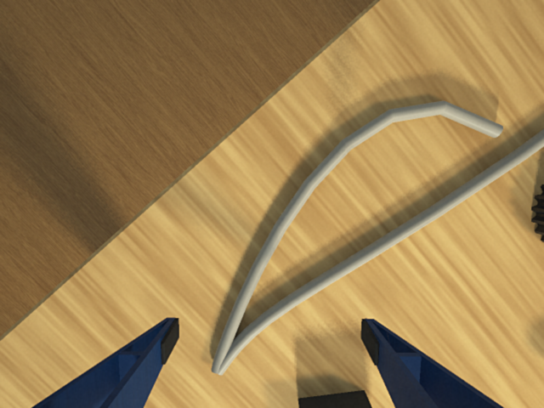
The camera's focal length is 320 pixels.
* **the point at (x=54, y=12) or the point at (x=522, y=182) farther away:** the point at (x=54, y=12)
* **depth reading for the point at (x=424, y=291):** 16.7 cm
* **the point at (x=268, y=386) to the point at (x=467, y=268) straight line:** 12.0 cm
